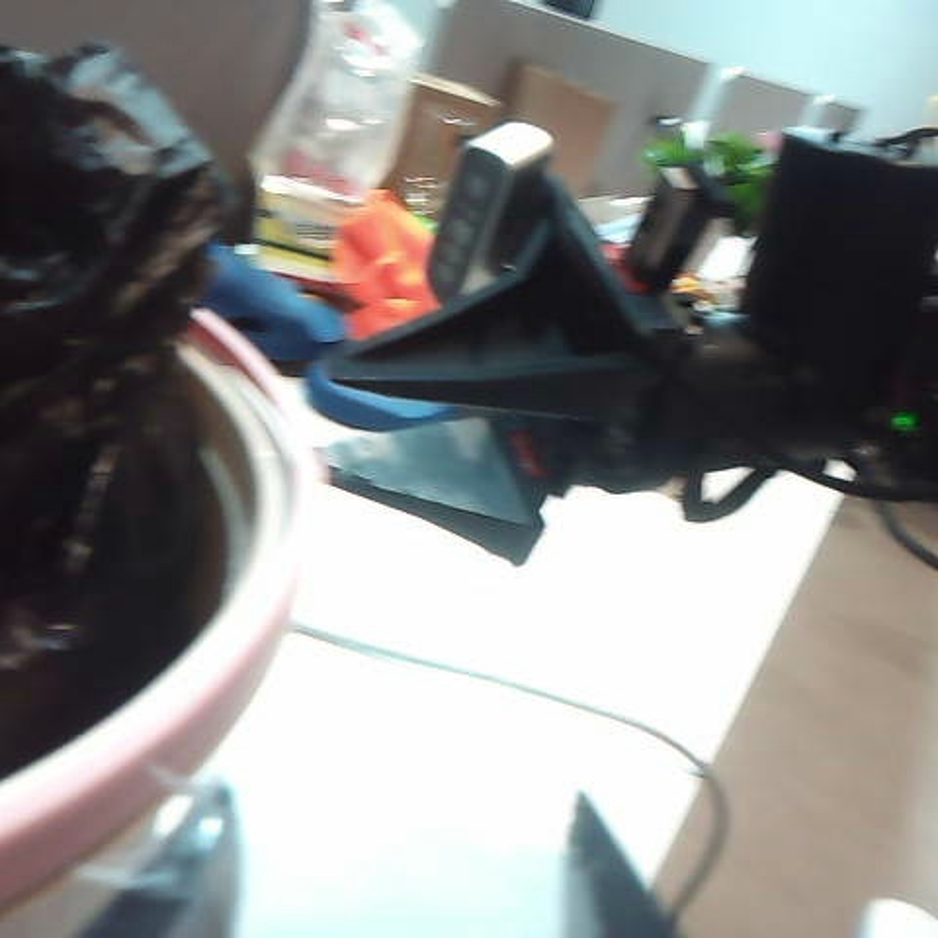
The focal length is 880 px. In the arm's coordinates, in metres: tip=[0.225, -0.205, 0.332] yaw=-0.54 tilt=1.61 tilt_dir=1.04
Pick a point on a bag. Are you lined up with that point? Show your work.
Bag: pixel (0, 333)
Where the gripper would land if it went straight down: below the image
Offset right in the image ≈ -0.075 m
Offset up in the image ≈ 0.071 m
Image right, in the arm's axes = (cos(yaw), sin(yaw)) = (cos(-0.54), sin(-0.54)) = (0.858, -0.514)
Image up, in the arm's axes = (-sin(yaw), cos(yaw)) = (0.514, 0.858)
Move = offset right * image right + offset up * image up = -0.075 * (0.858, -0.514) + 0.071 * (0.514, 0.858) = (-0.028, 0.099) m
Target = tip + move = (0.225, -0.205) + (-0.028, 0.099) = (0.197, -0.106) m
Length of the move = sqrt((-0.028)^2 + 0.099^2) = 0.103 m
Lined up (within 0.02 m)? 0.103 >= 0.02, so no
